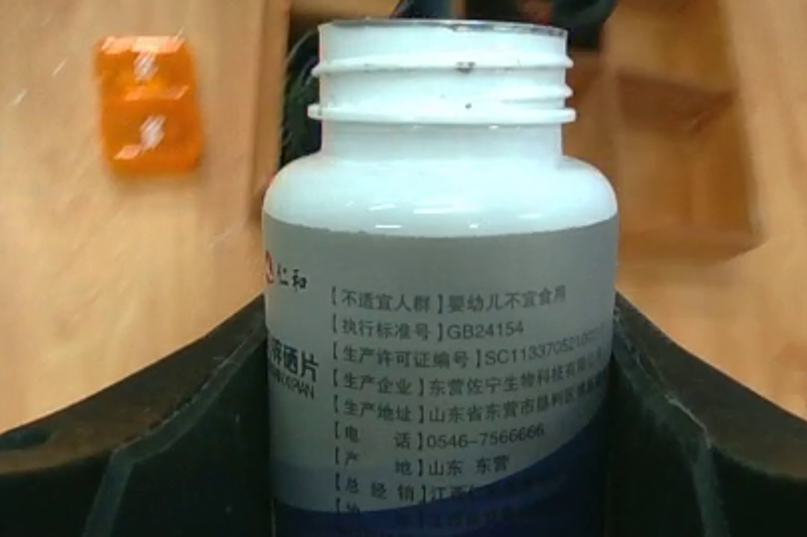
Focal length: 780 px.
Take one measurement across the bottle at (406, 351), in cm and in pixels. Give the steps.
Real size ≈ 4.4 cm
Opposite edges: (270, 351), (608, 351)
Size in the image = 608 - 270 = 338 px
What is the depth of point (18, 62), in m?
0.341
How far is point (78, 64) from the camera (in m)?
0.351
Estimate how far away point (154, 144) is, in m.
0.329
